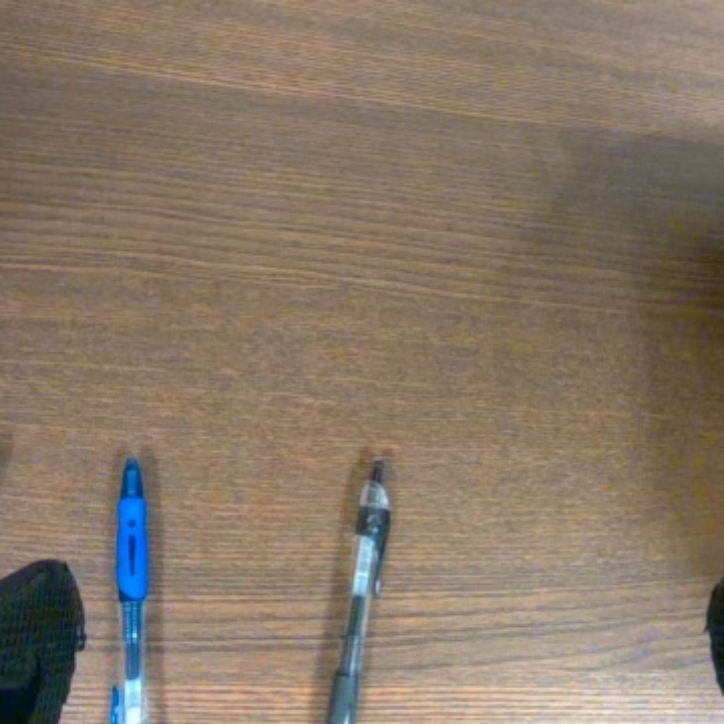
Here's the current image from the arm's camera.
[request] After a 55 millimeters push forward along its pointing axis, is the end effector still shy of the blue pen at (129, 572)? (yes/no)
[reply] yes
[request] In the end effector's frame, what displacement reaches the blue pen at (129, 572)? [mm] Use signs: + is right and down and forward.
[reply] (-111, 118, 127)
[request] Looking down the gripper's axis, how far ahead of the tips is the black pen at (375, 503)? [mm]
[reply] 160
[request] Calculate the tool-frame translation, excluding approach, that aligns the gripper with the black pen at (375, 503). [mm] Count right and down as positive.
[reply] (-13, 109)
